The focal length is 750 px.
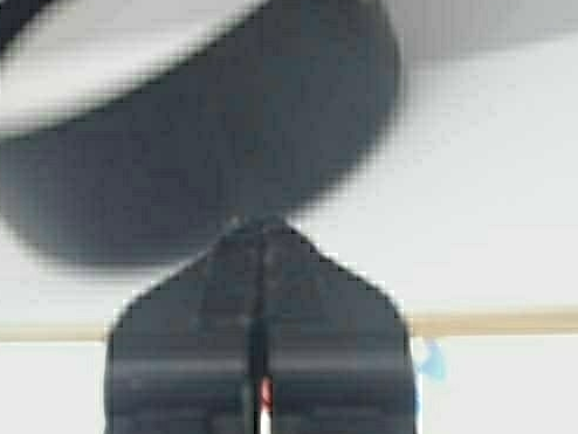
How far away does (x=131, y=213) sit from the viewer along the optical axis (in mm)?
289

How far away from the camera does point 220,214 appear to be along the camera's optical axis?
29.0 centimetres

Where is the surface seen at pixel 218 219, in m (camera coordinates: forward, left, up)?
(0.291, 0.027, -0.001)

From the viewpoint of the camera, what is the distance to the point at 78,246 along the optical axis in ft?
1.018

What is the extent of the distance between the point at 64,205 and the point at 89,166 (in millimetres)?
26

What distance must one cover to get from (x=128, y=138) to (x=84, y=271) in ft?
0.281

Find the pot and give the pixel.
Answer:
[181,131]

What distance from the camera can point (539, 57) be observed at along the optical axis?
374 mm

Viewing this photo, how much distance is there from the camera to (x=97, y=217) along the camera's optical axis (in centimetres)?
29.3

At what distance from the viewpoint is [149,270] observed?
12.54 inches

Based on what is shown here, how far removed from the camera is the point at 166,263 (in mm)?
313

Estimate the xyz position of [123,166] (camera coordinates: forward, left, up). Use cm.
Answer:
(27.4, 6.0, 1.8)

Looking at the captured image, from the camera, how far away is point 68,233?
0.305 m
